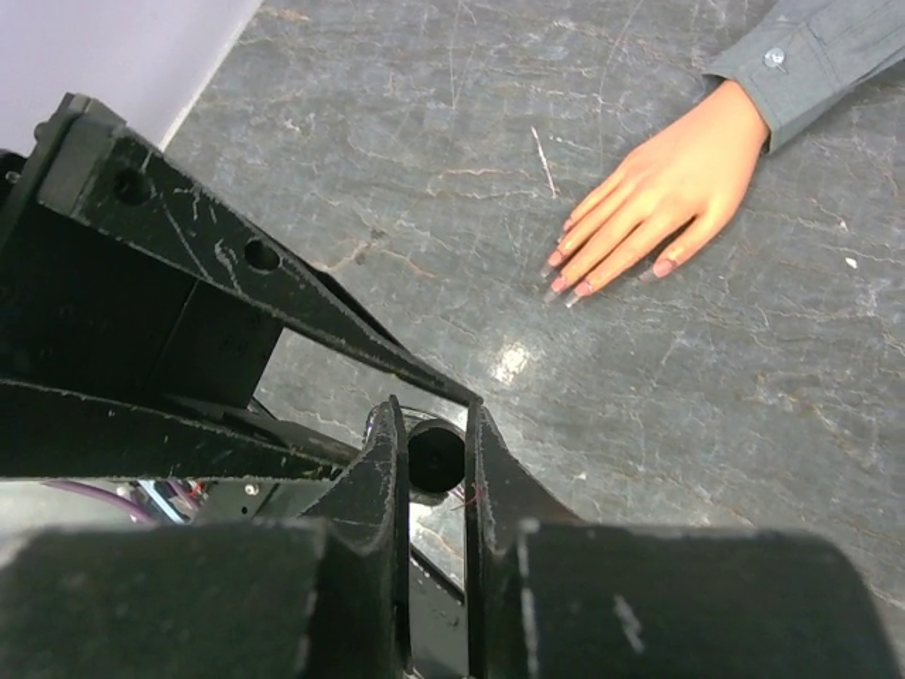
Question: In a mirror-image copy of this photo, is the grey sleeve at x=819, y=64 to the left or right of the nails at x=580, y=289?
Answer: left

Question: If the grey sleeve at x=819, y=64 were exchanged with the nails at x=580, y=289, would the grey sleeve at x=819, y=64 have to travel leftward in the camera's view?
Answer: yes

